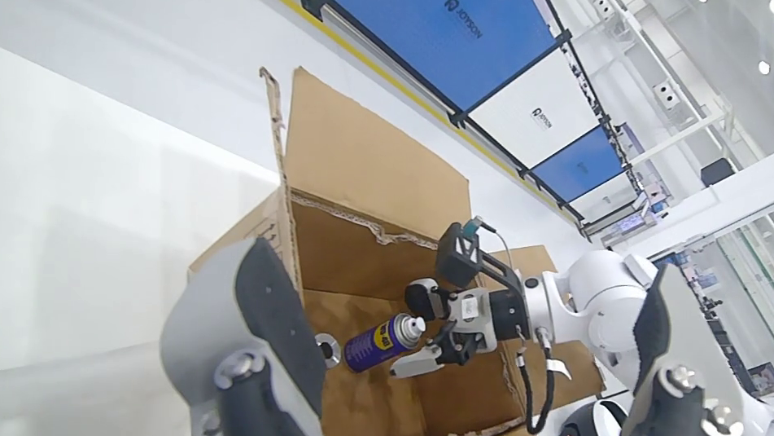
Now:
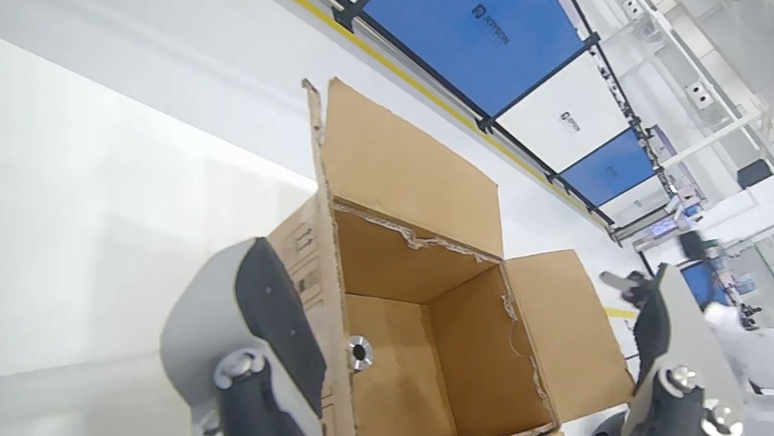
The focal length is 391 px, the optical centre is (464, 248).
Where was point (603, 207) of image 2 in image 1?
[573, 203]
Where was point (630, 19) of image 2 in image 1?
[601, 17]
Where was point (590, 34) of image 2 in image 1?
[562, 31]
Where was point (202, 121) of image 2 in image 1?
[160, 109]
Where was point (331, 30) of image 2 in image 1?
[299, 18]
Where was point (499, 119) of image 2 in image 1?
[471, 113]
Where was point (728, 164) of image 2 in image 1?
[692, 162]
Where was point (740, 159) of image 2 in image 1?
[704, 157]
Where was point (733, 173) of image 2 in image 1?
[697, 171]
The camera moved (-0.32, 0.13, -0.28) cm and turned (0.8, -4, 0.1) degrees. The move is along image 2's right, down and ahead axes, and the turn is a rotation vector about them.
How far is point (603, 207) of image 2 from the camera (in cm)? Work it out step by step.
Match in image 1: (573, 203)
Lens distortion: small
Corrected for the turn = (573, 203) rotated by (-0.8, 4, -0.1) degrees = (603, 207)
Disparity in x = 603 - 603 = 0 px, too small to triangulate
Estimated depth ≈ 529.6 cm
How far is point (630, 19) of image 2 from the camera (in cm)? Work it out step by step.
Match in image 1: (601, 17)
Lens distortion: small
Corrected for the turn = (601, 17) rotated by (-0.8, 4, -0.1) degrees = (631, 18)
Disparity in x = 631 - 630 = 1 px, too small to triangulate
Estimated depth ≈ 563.1 cm
